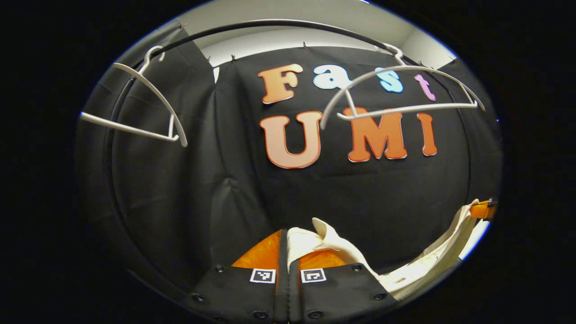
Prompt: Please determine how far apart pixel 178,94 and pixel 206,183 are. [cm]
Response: 52.1

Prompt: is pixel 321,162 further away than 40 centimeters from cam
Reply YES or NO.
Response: YES

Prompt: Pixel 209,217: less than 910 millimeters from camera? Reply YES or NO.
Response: YES

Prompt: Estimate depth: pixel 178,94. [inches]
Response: 17.9

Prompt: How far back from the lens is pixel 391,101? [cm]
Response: 59.7

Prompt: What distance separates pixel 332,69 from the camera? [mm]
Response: 650

